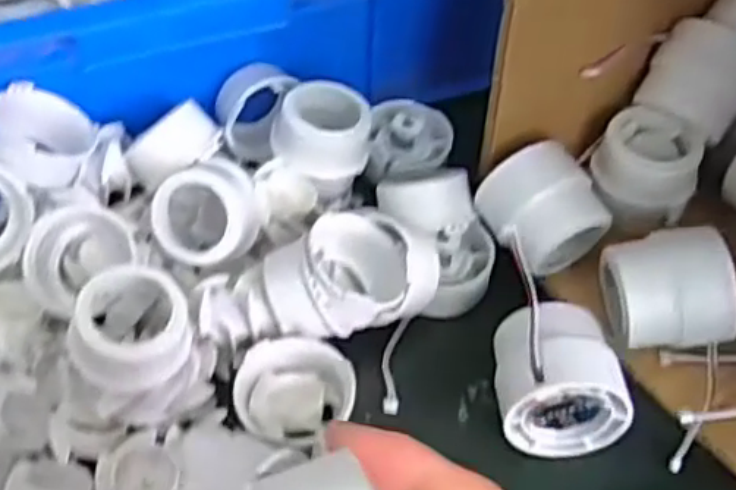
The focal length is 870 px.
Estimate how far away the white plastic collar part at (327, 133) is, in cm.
47.5
